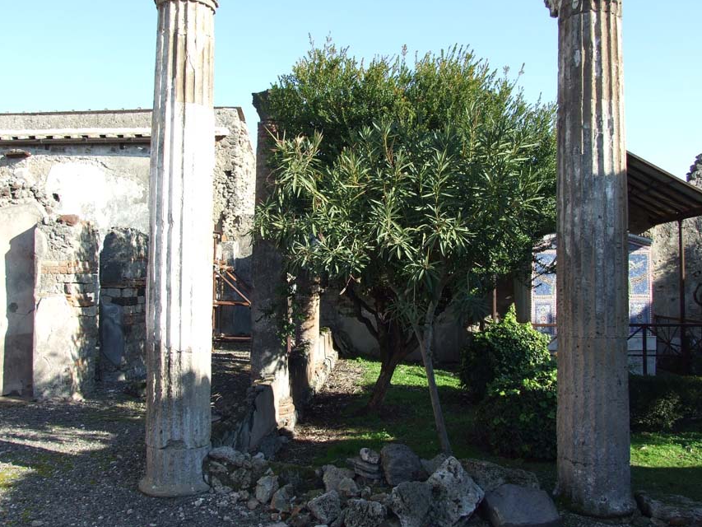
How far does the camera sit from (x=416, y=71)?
9326 mm

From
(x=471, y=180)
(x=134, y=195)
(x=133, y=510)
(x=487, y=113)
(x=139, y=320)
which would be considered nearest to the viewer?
(x=133, y=510)

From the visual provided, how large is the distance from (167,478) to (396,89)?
5925 millimetres

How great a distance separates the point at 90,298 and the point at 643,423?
7.70 meters

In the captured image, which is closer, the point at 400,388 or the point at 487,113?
the point at 487,113

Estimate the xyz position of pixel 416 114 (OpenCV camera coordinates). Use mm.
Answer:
(881, -2012, 8830)

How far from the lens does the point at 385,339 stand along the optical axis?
31.2 ft

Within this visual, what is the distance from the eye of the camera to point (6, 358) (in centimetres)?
899

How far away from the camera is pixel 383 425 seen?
8728 millimetres

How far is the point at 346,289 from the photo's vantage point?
28.8 ft

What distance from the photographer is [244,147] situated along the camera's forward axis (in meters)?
19.1

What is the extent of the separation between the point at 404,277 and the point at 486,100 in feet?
11.2

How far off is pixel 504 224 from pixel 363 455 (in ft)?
8.70

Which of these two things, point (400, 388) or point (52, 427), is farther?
point (400, 388)

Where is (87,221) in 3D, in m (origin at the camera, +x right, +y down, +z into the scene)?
(-3.83, -0.62, 9.51)

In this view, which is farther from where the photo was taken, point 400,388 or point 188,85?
point 400,388

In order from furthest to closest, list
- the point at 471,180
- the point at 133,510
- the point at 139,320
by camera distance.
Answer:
1. the point at 139,320
2. the point at 471,180
3. the point at 133,510

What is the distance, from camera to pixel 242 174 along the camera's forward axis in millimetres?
18689

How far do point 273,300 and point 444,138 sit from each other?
148 inches

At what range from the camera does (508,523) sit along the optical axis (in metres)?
4.48

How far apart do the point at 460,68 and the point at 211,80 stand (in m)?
5.02

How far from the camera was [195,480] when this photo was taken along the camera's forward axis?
16.9 feet

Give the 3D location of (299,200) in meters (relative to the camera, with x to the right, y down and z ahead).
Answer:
(-0.58, -0.71, 7.31)
